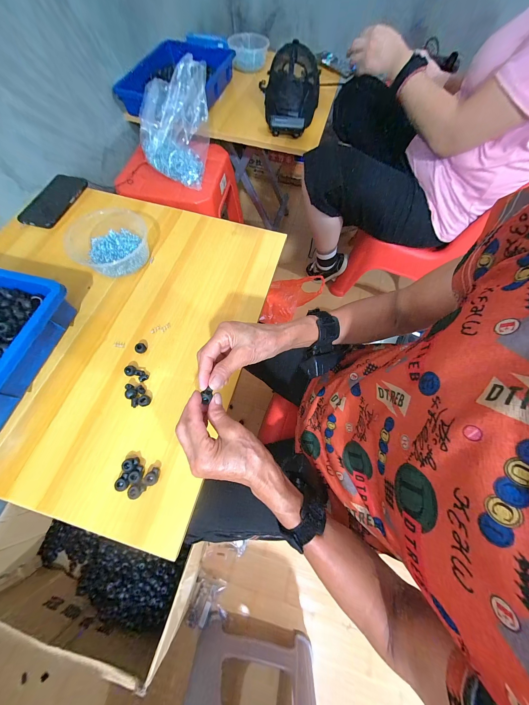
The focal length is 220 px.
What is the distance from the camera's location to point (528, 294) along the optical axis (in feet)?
0.46

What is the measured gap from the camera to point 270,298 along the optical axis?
2.745 feet

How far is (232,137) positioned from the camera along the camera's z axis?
0.58 m

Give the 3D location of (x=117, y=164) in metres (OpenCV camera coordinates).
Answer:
(-0.399, -0.510, 0.608)

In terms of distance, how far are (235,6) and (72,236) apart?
945 millimetres

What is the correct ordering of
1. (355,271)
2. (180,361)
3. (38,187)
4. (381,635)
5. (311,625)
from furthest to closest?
1. (355,271)
2. (311,625)
3. (38,187)
4. (180,361)
5. (381,635)

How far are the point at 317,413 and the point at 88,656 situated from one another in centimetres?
66.5

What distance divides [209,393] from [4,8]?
70.8cm

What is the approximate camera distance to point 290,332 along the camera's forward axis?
0.29 meters

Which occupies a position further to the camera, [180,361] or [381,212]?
[381,212]

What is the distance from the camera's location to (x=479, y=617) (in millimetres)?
121

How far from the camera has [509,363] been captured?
0.14 m

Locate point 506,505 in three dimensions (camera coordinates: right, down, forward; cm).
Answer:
(12.8, 8.1, 11.9)

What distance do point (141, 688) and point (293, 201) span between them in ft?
4.94

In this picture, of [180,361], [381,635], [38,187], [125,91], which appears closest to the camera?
[381,635]

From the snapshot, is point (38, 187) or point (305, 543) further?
point (38, 187)

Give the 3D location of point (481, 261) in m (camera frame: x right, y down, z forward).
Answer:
(0.199, -0.084, 0.206)

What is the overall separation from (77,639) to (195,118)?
1135 mm

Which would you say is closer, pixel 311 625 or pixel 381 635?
pixel 381 635

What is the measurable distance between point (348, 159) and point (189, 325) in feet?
1.92

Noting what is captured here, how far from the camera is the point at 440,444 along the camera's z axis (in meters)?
0.15

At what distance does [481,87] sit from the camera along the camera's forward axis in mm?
447

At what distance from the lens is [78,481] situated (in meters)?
0.30
